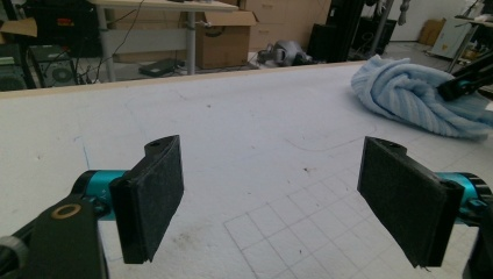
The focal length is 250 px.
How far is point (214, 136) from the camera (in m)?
0.269
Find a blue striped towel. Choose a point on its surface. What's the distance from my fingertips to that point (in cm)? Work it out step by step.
Where the fingertips would meet: at (268, 156), depth ≈ 11.4 cm
Blue striped towel: at (394, 84), depth ≈ 35.1 cm
Ahead = object depth - fingertip depth = 35.1 - 11.4 = 23.7 cm
Right of the fingertips ≈ 19.8 cm
Down from the fingertips ≈ -8.5 cm
Total distance = √(ahead² + right² + down²) = √(23.7² + 19.8² + (-8.5)²) = 32.0 cm
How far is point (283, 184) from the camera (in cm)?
21.7
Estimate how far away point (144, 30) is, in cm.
168.0
